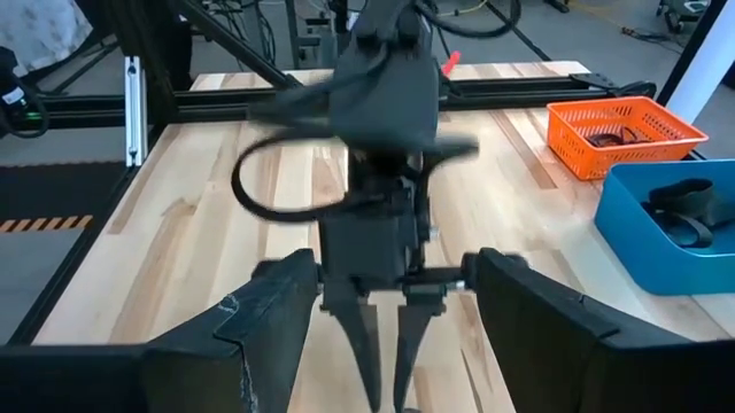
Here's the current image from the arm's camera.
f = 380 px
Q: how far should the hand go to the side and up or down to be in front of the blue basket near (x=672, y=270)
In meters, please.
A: Right 0.252 meters, down 0.109 meters
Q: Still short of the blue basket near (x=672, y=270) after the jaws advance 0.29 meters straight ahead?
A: Nope
